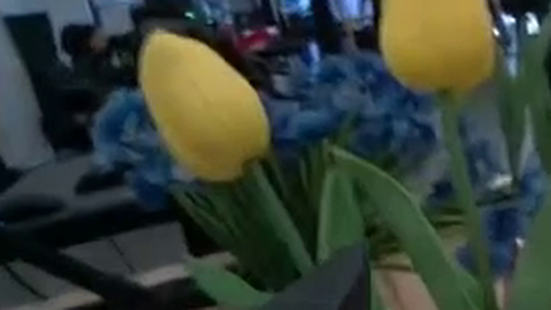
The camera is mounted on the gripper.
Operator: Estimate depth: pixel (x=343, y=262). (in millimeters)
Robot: 96mm.
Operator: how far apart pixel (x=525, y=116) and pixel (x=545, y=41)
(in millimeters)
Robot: 48mm.
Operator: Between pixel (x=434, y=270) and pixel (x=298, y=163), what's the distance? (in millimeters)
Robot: 205mm.
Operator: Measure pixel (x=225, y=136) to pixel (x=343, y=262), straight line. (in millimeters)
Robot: 132mm.
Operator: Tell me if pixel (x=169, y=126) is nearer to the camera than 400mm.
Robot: Yep.
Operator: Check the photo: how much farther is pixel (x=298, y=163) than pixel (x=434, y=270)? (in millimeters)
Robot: 199mm.
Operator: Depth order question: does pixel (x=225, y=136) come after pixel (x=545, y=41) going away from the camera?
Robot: Nope.
